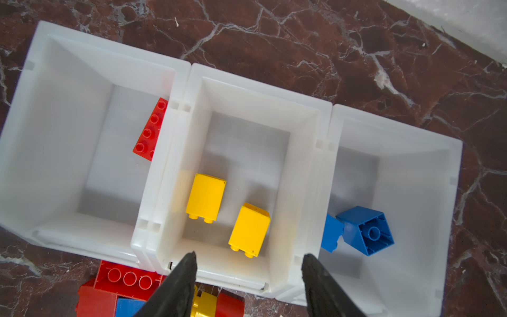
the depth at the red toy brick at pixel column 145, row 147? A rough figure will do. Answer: The camera is 191 mm from the red toy brick at pixel column 145, row 147.
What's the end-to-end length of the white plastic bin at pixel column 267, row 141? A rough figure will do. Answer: Best guess, 184 mm.
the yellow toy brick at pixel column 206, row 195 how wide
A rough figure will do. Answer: About 31 mm.
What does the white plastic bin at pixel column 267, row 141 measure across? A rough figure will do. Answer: Probably around 129 mm.
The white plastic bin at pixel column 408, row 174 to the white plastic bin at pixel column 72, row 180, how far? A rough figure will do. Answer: 354 mm or so.
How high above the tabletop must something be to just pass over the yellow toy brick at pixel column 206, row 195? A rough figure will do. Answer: It reaches 37 mm.
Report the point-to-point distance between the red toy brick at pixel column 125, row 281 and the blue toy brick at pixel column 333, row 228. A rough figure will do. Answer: I get 223 mm.
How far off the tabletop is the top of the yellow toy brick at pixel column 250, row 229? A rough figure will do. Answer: Its top is 37 mm up.
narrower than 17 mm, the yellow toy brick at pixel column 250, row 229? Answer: no
